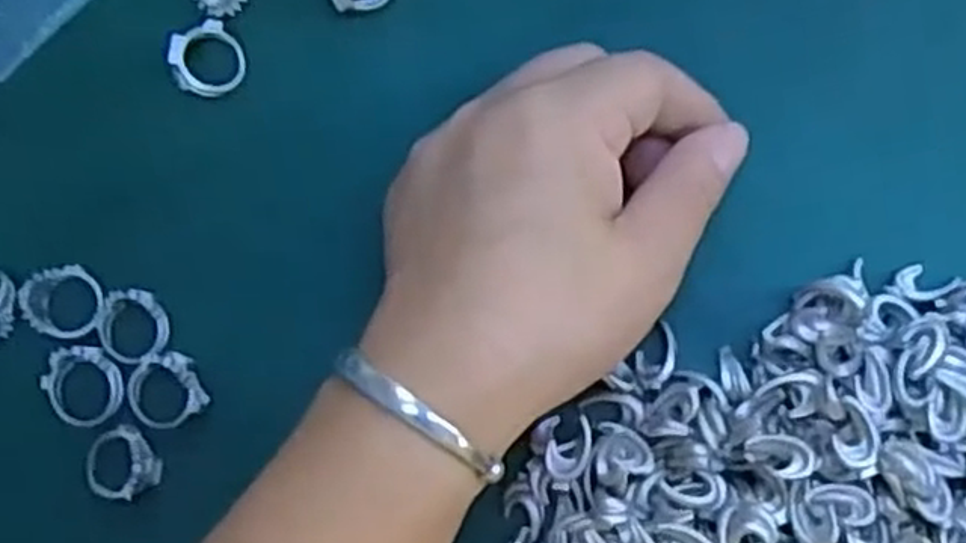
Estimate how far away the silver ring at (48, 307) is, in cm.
31.0
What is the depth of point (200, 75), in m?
0.309
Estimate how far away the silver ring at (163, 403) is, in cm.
30.5
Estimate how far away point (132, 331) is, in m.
0.303
